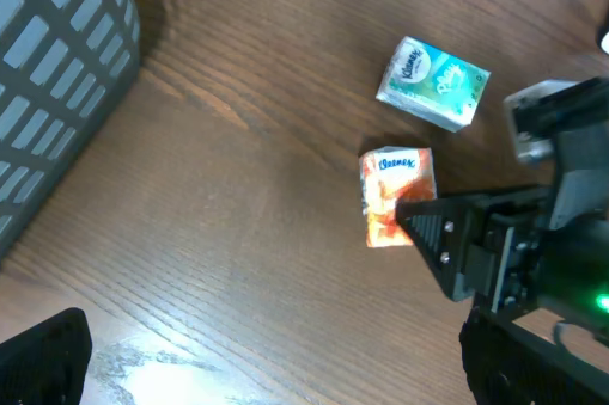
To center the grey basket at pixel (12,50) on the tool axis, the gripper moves 11.9 cm left and 5.4 cm up.
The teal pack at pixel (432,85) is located 27.4 cm from the end effector's fingertips.
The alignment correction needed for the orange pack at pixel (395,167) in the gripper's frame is 9.5 cm right and 4.1 cm down.
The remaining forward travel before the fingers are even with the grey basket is 11.7 cm.
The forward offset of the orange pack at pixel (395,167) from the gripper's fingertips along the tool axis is 20.6 cm.
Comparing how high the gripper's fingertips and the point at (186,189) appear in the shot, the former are lower.
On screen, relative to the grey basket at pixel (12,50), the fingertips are lower.
